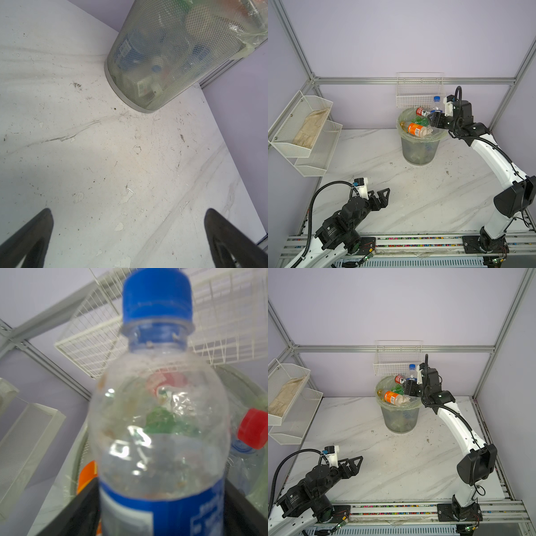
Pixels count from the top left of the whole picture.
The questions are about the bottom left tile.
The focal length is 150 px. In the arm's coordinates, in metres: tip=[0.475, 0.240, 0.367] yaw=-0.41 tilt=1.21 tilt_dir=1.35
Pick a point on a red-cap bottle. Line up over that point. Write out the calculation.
Red-cap bottle: at (255, 427)
Going straight down, the gripper lands at: (224, 517)
Error right in the picture ≈ 0.074 m
Error up in the picture ≈ 0.042 m
Picture right, in the arm's axes = (cos(yaw), sin(yaw)) = (cos(-0.41), sin(-0.41)) = (0.917, -0.399)
Picture up, in the arm's axes = (-sin(yaw), cos(yaw)) = (0.399, 0.917)
Move = error right × picture right + error up × picture up = 0.074 × (0.917, -0.399) + 0.042 × (0.399, 0.917) = (0.085, 0.009) m
Goal = tip + move = (0.475, 0.240) + (0.085, 0.009) = (0.560, 0.249) m
Distance to move = √(0.085² + 0.009²) = 0.085 m
Already lined up (within 0.02 m)? 0.085 ≥ 0.02, so no
